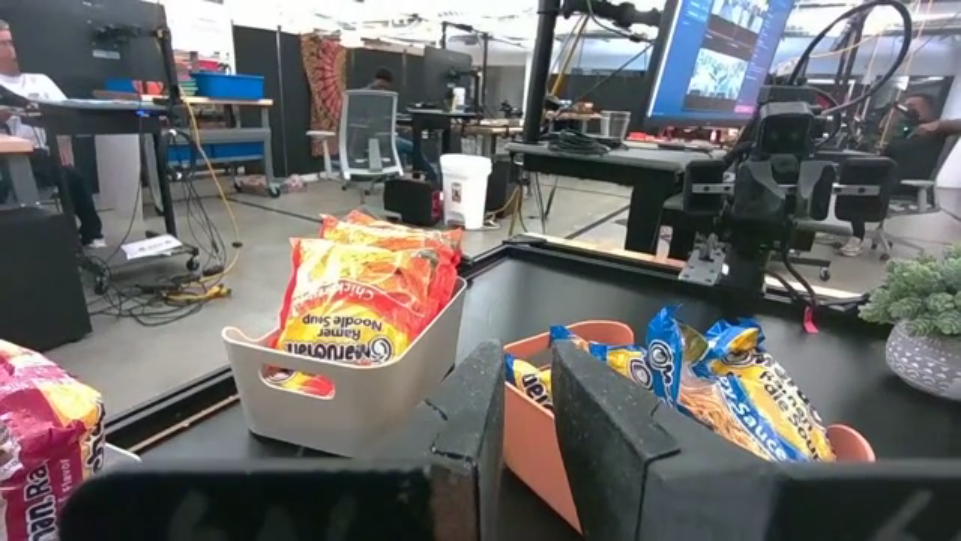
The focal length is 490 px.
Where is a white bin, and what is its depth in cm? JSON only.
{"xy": [466, 170], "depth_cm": 426.3}
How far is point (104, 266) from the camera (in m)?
2.677
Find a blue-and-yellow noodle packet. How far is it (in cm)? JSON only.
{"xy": [529, 377], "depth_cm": 32.0}
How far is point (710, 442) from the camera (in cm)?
6.2
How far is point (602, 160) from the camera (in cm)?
114.9
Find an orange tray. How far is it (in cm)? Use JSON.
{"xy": [532, 451], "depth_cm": 30.7}
